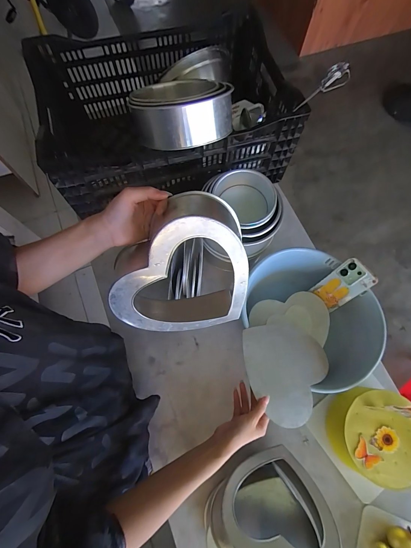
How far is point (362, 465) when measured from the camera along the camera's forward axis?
18.68 inches

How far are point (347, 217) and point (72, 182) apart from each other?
4.927 ft

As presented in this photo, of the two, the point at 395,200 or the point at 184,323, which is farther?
the point at 395,200

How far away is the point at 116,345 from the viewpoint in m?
0.493

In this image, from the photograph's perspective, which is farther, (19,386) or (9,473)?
(19,386)

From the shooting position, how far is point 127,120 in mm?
893

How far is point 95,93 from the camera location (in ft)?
2.646

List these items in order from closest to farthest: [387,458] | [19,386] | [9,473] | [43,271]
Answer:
[9,473] < [19,386] < [43,271] < [387,458]

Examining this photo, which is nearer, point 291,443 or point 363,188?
point 291,443

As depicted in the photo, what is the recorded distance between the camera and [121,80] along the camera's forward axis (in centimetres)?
78.5

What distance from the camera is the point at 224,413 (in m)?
0.569

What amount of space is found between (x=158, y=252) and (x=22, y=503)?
10.50 inches

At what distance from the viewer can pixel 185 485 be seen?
0.354 m

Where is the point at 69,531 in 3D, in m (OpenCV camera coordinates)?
(-0.150, 0.286, 0.274)

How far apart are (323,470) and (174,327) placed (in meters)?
0.483

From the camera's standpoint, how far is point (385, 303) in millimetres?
1354

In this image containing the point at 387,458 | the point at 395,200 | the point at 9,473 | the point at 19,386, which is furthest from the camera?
the point at 395,200

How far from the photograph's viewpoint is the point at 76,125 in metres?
0.880

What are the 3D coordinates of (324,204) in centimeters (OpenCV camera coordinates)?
(74.7, -42.9, 161.0)

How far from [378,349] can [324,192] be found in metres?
1.354

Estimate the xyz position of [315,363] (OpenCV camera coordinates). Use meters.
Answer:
(0.232, 0.189, 0.525)

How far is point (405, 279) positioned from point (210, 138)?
146.5 centimetres

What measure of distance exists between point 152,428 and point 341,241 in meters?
1.435
